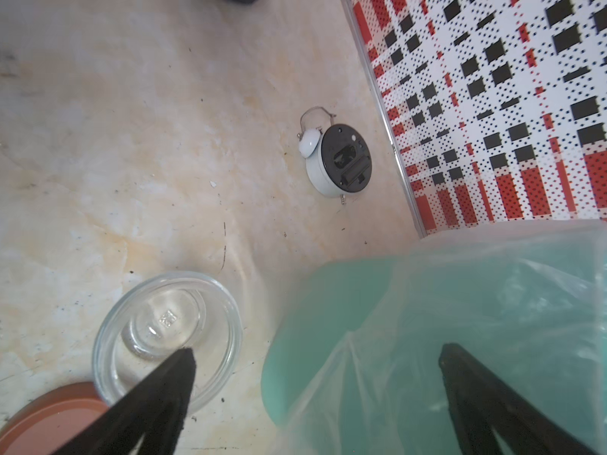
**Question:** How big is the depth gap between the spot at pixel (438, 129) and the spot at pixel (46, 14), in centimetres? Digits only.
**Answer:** 21.3

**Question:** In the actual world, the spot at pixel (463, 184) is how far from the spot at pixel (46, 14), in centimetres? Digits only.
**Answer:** 55.7

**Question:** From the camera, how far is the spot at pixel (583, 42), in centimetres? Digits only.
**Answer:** 27.5

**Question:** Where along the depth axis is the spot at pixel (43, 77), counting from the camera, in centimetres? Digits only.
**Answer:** 22.1

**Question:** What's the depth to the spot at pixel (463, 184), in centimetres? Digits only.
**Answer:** 43.9

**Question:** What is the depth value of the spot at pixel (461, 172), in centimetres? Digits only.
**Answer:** 43.4

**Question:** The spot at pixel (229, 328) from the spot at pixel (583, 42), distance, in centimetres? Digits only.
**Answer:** 50.0

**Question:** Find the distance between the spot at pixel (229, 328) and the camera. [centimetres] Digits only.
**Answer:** 27.6

